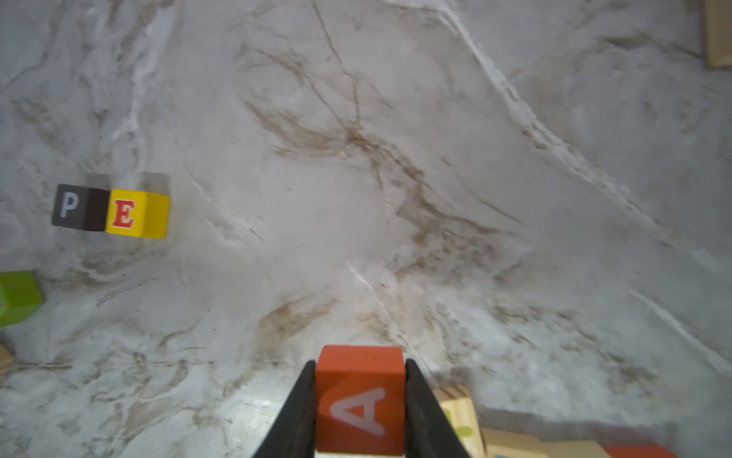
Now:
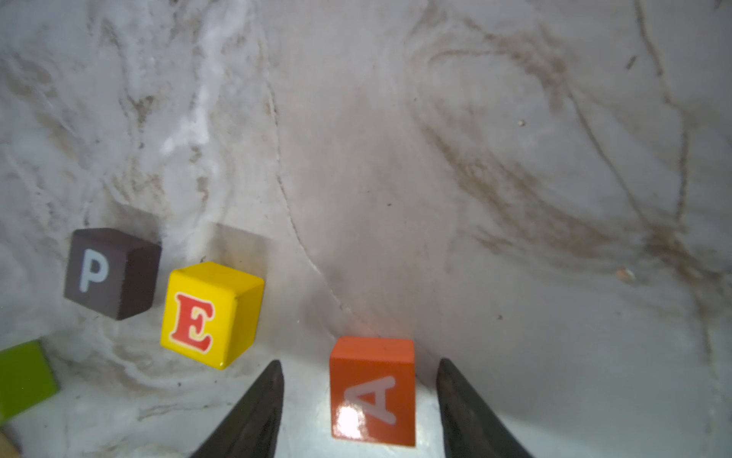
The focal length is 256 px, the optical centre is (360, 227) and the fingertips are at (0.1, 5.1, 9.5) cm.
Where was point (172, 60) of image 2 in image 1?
[117, 90]
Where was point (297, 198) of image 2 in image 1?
[186, 149]
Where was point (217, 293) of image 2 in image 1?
[136, 194]
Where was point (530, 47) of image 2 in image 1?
[287, 58]
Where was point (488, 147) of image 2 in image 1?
[274, 106]
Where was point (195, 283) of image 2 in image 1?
[124, 192]
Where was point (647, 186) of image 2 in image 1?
[343, 111]
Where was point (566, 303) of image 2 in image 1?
[318, 174]
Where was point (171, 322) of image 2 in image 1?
[112, 216]
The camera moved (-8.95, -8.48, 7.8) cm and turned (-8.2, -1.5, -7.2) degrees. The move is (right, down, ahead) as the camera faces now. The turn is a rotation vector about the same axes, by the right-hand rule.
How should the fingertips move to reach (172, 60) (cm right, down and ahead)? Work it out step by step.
Match in image 1: (117, 90)
Lens distortion: small, but non-square pixels can throw off triangulation
Depth ≈ 11.1 cm
Right of the camera ≈ -8.2 cm
Down from the camera ≈ -6.7 cm
Offset = (right, down, depth) − fingertips = (-8.2, -6.7, 11.1) − (0.1, 5.1, 9.5) = (-8.3, -11.8, 1.6) cm
Between the fingers? no
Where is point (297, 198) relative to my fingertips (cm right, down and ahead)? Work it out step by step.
Match in image 1: (186, 149)
Lens distortion: small, but non-square pixels can throw off triangulation
Depth ≈ 10.4 cm
Right of the camera = (x − centre x) × depth / focal length = (297 − 360) × 10.4 / 256 = -2.6 cm
Down from the camera = (y − centre y) × depth / focal length = (198 − 227) × 10.4 / 256 = -1.2 cm
Offset = (right, down, depth) − fingertips = (-2.6, -1.2, 10.4) − (0.1, 5.1, 9.5) = (-2.7, -6.3, 0.9) cm
Between the fingers? no
